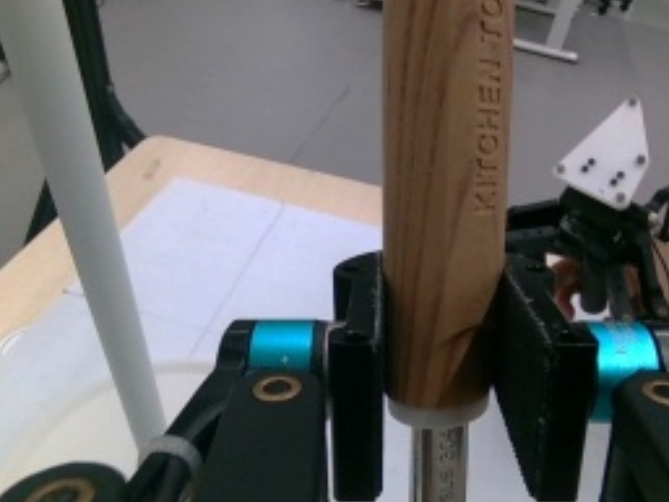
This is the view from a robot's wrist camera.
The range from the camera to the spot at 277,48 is 97 inches.
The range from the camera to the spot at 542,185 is 74 inches.
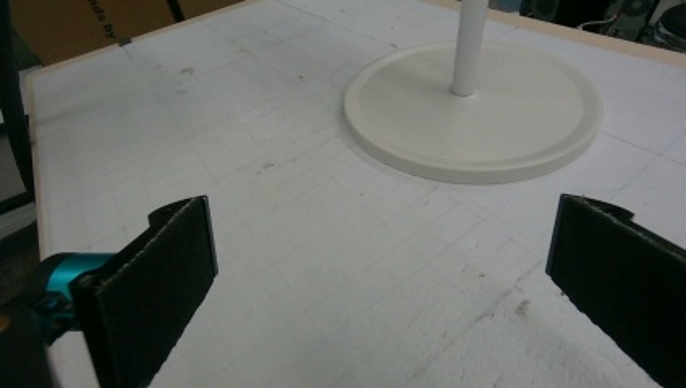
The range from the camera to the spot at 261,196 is 10 inches.
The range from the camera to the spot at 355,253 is 8 inches.
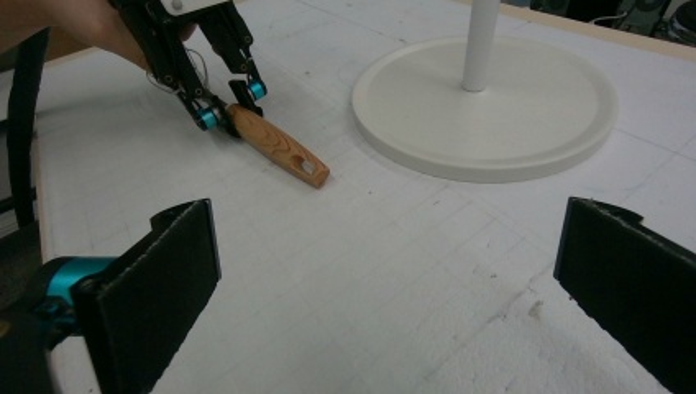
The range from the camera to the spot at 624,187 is 8 inches.
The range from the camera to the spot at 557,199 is 9 inches.
